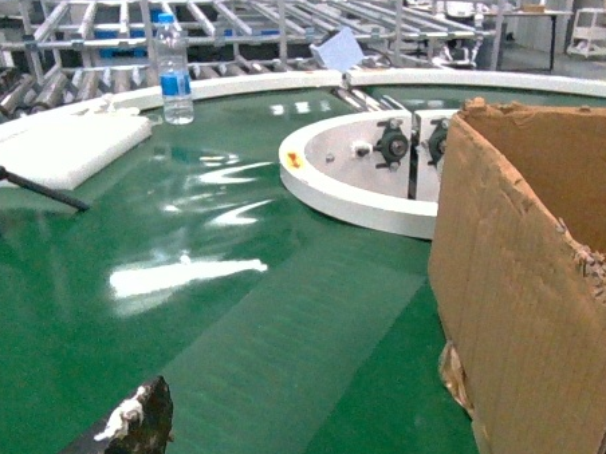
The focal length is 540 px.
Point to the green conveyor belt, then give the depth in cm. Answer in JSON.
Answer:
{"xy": [248, 340], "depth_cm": 49.1}

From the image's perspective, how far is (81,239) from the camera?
2.333 ft

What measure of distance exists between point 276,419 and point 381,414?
7.9cm

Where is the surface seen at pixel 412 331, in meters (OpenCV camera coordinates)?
(0.102, 0.097, 0.486)

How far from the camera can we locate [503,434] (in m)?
0.29

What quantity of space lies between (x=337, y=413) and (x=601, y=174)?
0.998 feet

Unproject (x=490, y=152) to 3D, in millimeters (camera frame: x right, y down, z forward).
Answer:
(118, -47, 332)

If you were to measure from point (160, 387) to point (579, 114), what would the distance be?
0.44m

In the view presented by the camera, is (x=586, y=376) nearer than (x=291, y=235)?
Yes

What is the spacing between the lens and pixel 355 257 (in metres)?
0.62

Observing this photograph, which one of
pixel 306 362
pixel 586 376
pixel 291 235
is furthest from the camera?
pixel 291 235

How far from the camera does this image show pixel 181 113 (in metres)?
1.21

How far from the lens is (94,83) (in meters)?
1.82

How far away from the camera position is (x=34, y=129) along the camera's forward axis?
1045 mm

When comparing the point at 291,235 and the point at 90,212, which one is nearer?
the point at 291,235

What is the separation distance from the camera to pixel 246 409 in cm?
41.1

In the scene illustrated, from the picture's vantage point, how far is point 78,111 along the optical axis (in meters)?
1.16

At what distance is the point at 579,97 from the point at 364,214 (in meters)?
1.09
